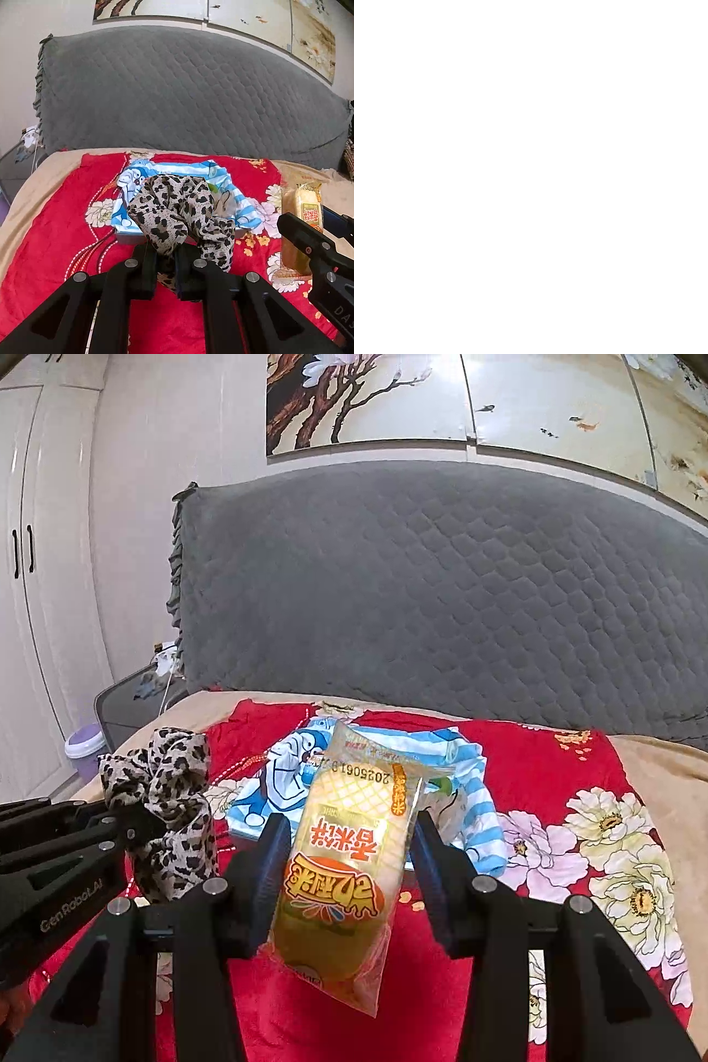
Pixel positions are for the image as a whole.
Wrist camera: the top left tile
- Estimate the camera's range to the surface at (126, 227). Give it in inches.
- 12.8 in
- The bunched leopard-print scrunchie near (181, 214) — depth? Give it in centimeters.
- 10.7 cm
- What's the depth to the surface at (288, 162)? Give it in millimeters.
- 807 mm
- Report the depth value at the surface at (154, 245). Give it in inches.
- 3.6 in
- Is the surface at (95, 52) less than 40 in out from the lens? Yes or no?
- Yes
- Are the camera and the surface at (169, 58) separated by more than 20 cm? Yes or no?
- Yes
